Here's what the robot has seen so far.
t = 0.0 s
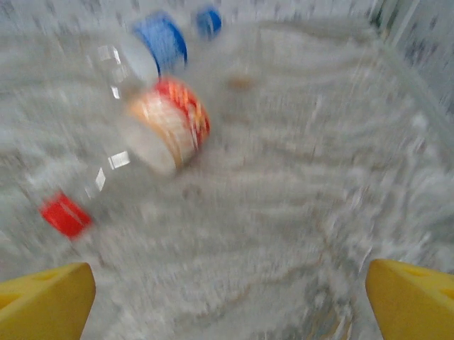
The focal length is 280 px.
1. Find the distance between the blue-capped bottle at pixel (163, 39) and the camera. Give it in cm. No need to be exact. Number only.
27
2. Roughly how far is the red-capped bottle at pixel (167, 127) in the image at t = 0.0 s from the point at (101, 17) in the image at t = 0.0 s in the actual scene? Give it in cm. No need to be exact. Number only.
31
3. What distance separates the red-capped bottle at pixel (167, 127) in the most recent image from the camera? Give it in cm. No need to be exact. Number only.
19
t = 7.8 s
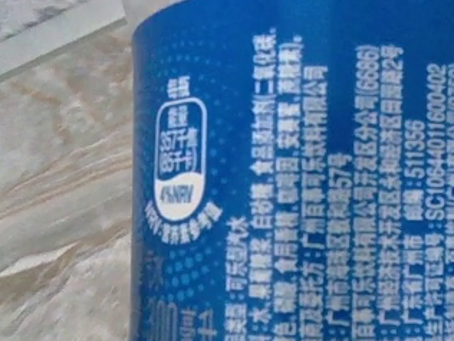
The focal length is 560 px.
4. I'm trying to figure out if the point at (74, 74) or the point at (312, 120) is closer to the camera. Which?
point at (312, 120)
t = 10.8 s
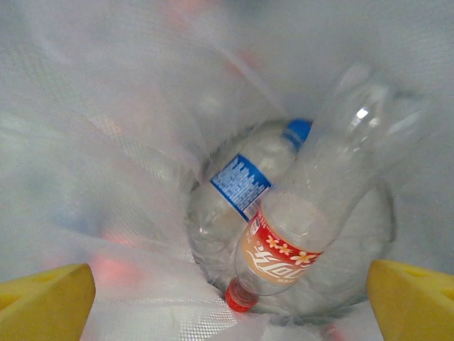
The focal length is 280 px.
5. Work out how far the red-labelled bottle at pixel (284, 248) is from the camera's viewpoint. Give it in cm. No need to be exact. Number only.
22
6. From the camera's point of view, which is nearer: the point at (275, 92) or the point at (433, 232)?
point at (433, 232)
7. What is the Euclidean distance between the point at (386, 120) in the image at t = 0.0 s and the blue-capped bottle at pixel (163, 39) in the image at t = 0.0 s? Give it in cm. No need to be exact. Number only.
23
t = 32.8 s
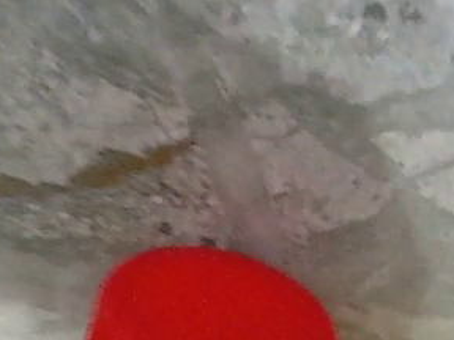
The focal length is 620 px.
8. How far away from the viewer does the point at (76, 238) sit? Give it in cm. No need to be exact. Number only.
9
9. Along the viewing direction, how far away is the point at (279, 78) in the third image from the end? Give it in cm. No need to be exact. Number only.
7
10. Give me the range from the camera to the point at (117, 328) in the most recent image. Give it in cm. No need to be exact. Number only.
8
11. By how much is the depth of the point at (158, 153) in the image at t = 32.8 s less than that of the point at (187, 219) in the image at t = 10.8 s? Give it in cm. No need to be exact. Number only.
25
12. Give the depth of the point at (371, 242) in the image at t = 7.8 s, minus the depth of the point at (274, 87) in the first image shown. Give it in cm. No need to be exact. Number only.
-24
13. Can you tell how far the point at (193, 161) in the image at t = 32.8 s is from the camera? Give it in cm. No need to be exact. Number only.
8
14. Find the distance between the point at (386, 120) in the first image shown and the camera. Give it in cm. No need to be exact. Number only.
27
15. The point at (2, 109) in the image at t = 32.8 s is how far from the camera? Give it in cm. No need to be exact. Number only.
8
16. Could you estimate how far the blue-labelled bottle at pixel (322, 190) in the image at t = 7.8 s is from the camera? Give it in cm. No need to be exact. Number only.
6
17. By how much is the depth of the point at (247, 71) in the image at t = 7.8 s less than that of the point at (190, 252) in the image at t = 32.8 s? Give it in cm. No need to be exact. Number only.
2
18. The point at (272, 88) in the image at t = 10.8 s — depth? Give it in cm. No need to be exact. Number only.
34
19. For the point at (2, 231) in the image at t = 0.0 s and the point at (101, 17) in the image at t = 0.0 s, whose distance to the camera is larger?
point at (101, 17) in the image at t = 0.0 s
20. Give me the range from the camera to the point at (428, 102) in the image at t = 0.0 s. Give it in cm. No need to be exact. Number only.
30
